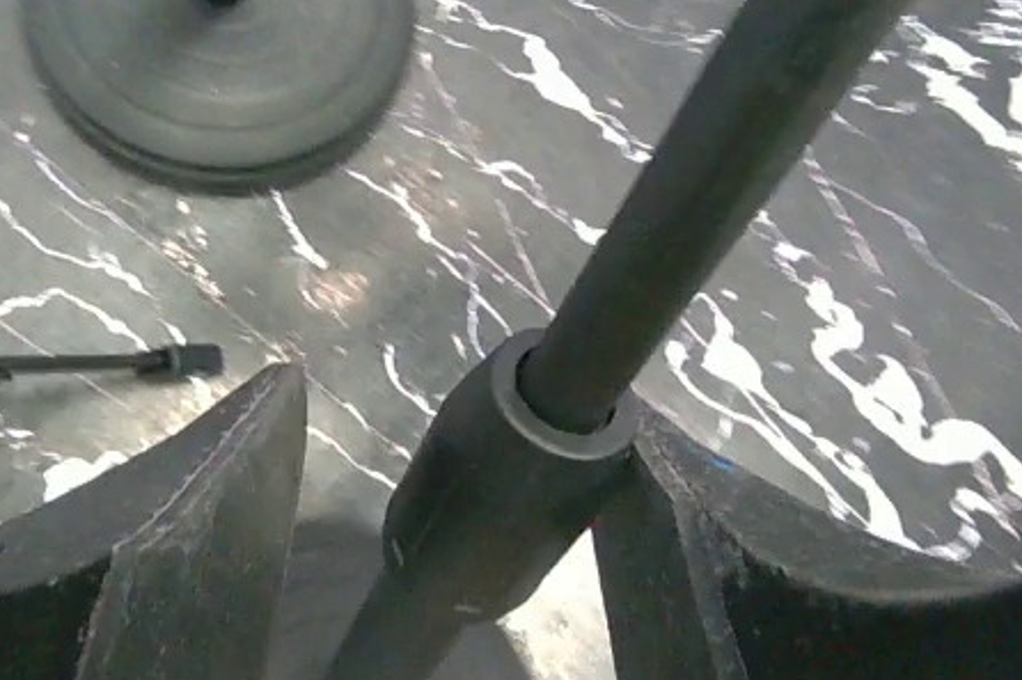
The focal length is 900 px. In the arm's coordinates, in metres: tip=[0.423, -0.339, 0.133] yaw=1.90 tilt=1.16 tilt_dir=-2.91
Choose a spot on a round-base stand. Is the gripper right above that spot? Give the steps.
Round-base stand: pixel (250, 95)
Going straight down, the gripper lands at: (439, 389)
Offset right in the picture ~ -0.035 m
Offset up in the picture ~ 0.096 m
Picture right, in the arm's axes = (cos(yaw), sin(yaw)) = (cos(1.90), sin(1.90)) = (-0.323, 0.946)
Picture up, in the arm's axes = (-sin(yaw), cos(yaw)) = (-0.946, -0.323)
Move = offset right * picture right + offset up * picture up = -0.035 * (-0.323, 0.946) + 0.096 * (-0.946, -0.323) = (-0.080, -0.064) m
New position = tip + move = (0.423, -0.339) + (-0.080, -0.064) = (0.343, -0.403) m
Distance to move = sqrt((-0.080)**2 + (-0.064)**2) = 0.102 m
Lined up (within 0.02 m)? 0.102 >= 0.02, so no
